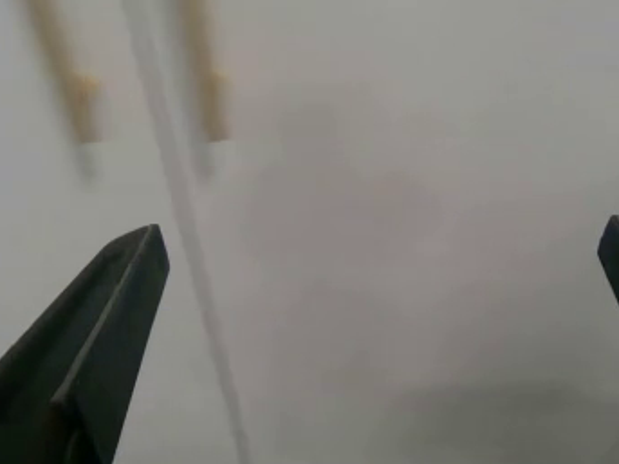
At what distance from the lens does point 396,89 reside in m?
0.34

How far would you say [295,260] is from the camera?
0.43 m

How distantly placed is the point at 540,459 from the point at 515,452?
0.03 meters

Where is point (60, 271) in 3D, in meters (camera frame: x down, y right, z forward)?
(0.031, -0.186, 0.445)

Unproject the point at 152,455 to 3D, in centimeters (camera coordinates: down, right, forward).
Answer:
(23.7, -16.6, 61.3)

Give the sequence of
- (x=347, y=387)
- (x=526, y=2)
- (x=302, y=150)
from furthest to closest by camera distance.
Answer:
(x=347, y=387), (x=302, y=150), (x=526, y=2)

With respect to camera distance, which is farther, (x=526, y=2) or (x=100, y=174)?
(x=100, y=174)

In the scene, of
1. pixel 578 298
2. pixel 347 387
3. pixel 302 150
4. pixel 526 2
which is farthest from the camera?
pixel 347 387

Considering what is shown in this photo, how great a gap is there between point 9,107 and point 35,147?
0.091ft

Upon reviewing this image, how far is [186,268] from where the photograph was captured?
43.9cm

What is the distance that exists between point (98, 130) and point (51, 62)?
0.156 feet

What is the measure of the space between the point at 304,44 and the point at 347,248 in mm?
151

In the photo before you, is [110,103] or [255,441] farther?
[255,441]

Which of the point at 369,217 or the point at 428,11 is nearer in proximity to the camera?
the point at 428,11

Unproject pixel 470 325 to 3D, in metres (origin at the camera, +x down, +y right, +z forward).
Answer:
(0.077, 0.131, 0.469)

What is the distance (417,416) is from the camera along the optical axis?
556mm

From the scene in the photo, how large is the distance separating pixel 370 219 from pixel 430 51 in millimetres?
122

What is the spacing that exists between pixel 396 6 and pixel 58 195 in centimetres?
24.9

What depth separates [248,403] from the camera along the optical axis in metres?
0.55

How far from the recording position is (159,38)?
1.086 ft

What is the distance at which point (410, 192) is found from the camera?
38.9cm

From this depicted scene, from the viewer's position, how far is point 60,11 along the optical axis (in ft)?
1.06

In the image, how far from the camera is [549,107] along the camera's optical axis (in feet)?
1.13
